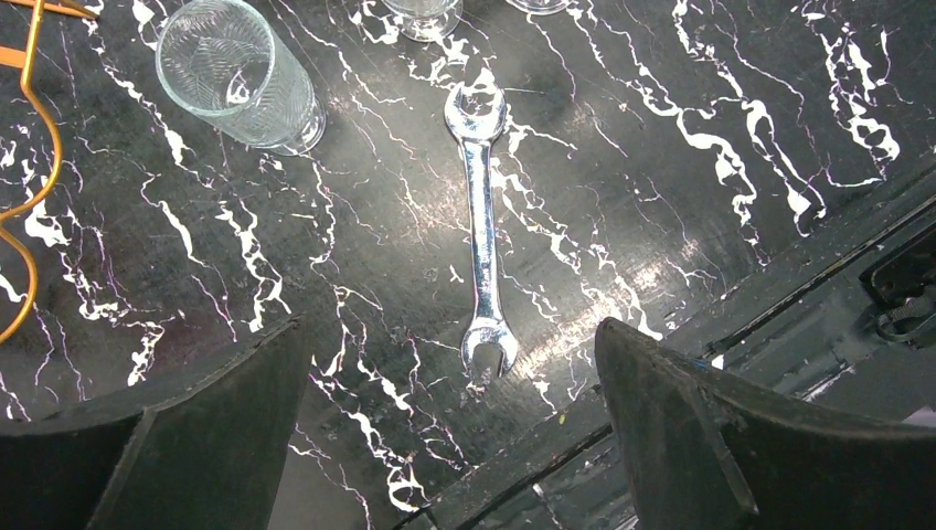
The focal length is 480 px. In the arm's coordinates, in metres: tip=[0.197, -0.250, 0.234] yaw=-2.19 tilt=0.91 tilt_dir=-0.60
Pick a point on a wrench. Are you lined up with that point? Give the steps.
Wrench: at (476, 129)
Going straight down, the gripper lands at: (461, 302)
Gap right in the image ≈ 0.011 m
Gap up in the image ≈ 0.132 m
Image right, in the arm's axes = (cos(yaw), sin(yaw)) = (cos(-2.19), sin(-2.19)) = (-0.580, -0.814)
Image up, in the arm's axes = (-sin(yaw), cos(yaw)) = (0.814, -0.580)
Move = gap right · image right + gap up · image up = 0.011 · (-0.580, -0.814) + 0.132 · (0.814, -0.580) = (0.101, -0.086) m
Target = tip + move = (0.197, -0.250) + (0.101, -0.086) = (0.298, -0.336) m
Distance to move = √(0.101² + (-0.086)²) = 0.133 m
Lined up (within 0.02 m)? 0.133 ≥ 0.02, so no
